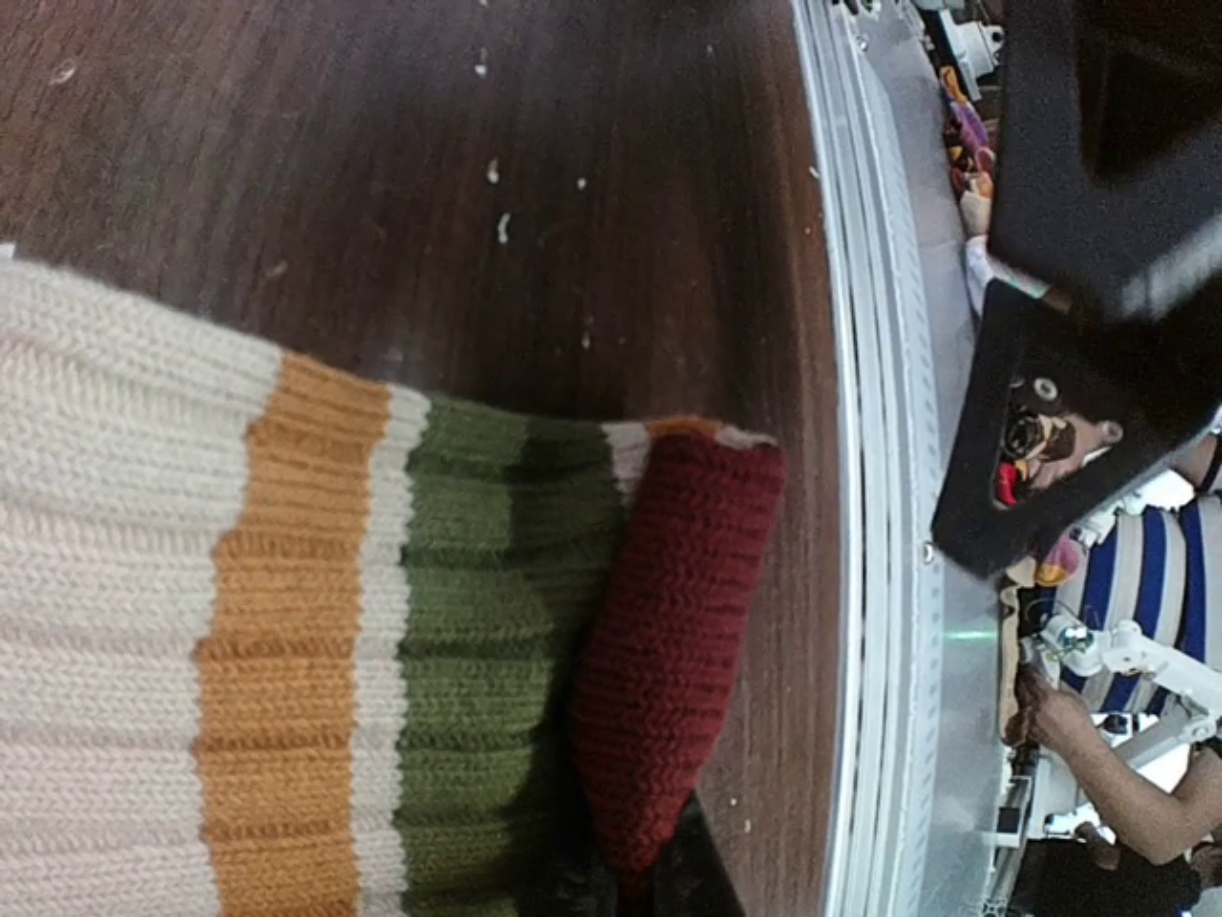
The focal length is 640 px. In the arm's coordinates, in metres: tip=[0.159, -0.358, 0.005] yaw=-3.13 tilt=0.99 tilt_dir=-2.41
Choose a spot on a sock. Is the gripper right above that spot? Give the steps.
Sock: pixel (302, 591)
Going straight down, the gripper lands at: (600, 800)
Gap right in the picture: about -0.053 m
Gap up in the picture: about 0.036 m
Picture right, in the arm's axes = (cos(yaw), sin(yaw)) = (cos(-3.13), sin(-3.13)) = (-1.000, -0.012)
Picture up, in the arm's axes = (-sin(yaw), cos(yaw)) = (0.012, -1.000)
Move = gap right * picture right + gap up * picture up = -0.053 * (-1.000, -0.012) + 0.036 * (0.012, -1.000) = (0.053, -0.035) m
Goal = tip + move = (0.159, -0.358) + (0.053, -0.035) = (0.212, -0.393) m
Length of the move = sqrt(0.053^2 + (-0.035)^2) = 0.064 m
Lined up (within 0.02 m)? 0.064 >= 0.02, so no
